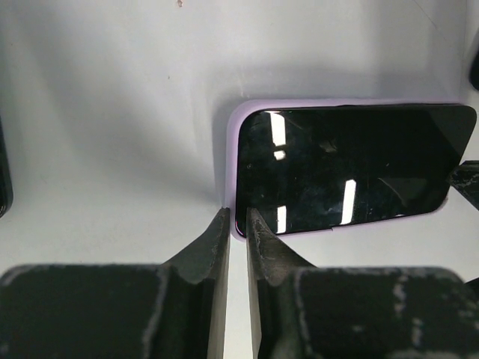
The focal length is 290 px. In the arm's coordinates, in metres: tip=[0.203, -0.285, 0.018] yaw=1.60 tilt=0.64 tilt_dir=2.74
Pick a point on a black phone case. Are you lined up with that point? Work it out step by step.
Black phone case: at (4, 206)
Going straight down, the gripper lands at: (235, 211)
Error right in the picture ~ -0.101 m
Error up in the picture ~ 0.015 m
Picture right, in the arm's axes = (cos(yaw), sin(yaw)) = (cos(1.60), sin(1.60)) = (-0.029, 1.000)
Picture up, in the arm's axes = (-sin(yaw), cos(yaw)) = (-1.000, -0.029)
Move = error right * picture right + error up * picture up = -0.101 * (-0.029, 1.000) + 0.015 * (-1.000, -0.029) = (-0.012, -0.101) m
Goal = tip + move = (0.203, -0.285) + (-0.012, -0.101) = (0.191, -0.386) m
Length of the move = sqrt((-0.012)**2 + (-0.101)**2) = 0.102 m
Lined up (within 0.02 m)? 0.102 >= 0.02, so no
